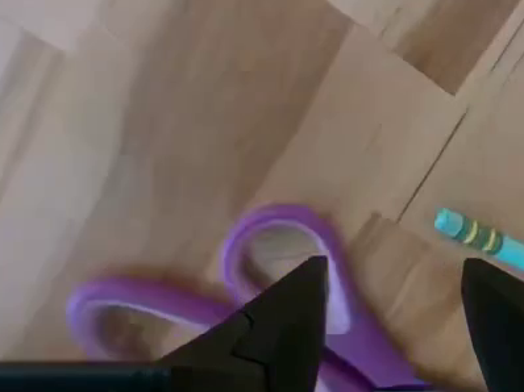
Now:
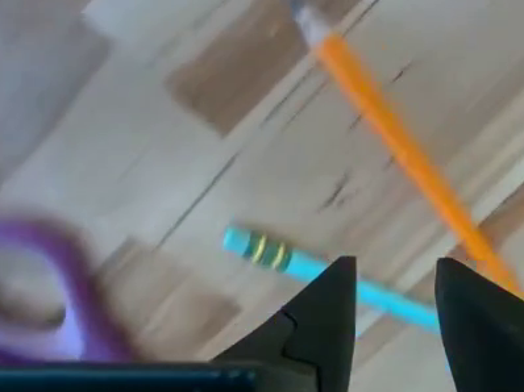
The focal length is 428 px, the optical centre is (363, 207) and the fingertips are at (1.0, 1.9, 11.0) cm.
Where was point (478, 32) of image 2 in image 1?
out of view
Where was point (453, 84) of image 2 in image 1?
out of view
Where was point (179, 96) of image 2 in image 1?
[409, 63]
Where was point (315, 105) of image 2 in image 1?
out of view
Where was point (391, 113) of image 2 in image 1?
out of view
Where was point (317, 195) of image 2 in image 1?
out of view
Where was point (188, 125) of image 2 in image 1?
[420, 89]
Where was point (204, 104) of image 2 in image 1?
[432, 66]
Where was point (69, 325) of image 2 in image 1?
[334, 302]
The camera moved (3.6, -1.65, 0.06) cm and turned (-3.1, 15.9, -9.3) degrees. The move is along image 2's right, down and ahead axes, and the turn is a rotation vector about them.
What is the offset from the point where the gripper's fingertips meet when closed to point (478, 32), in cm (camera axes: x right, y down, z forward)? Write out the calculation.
In image 1: out of view, so can't triangulate
Depth by eye ≈ 13.0 cm
Right of the camera = (x − centre x) × depth ÷ focal length = (478 − 363) × 13.0 ÷ 428 = 3.5 cm
Down from the camera = (y − centre y) × depth ÷ focal length = (32 − 207) × 13.0 ÷ 428 = -5.3 cm
Offset = (right, down, depth) − fingertips = (3.5, -5.3, 13.0) − (1.0, 1.9, 11.0) = (2.5, -7.2, 2.0) cm
Between the fingers? no
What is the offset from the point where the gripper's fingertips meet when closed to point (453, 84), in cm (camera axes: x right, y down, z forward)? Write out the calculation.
In image 1: out of view, so can't triangulate
Depth by eye ≈ 13.4 cm
Right of the camera = (x − centre x) × depth ÷ focal length = (453 − 363) × 13.4 ÷ 428 = 2.8 cm
Down from the camera = (y − centre y) × depth ÷ focal length = (84 − 207) × 13.4 ÷ 428 = -3.9 cm
Offset = (right, down, depth) − fingertips = (2.8, -3.9, 13.4) − (1.0, 1.9, 11.0) = (1.8, -5.8, 2.4) cm
Between the fingers? no
